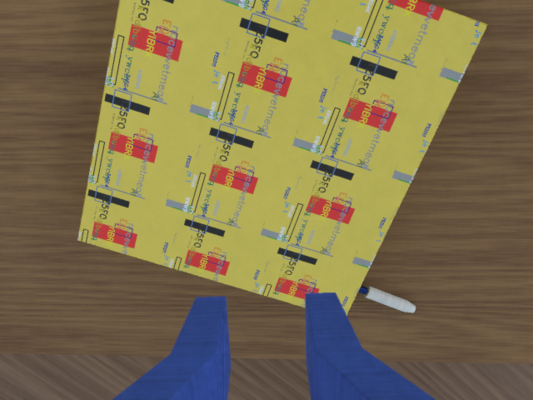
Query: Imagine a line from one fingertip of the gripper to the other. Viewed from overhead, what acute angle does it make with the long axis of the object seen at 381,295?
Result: 24°
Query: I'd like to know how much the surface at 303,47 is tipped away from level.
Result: 0°
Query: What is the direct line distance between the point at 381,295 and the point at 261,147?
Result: 15 cm
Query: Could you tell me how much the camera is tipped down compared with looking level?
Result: 66°
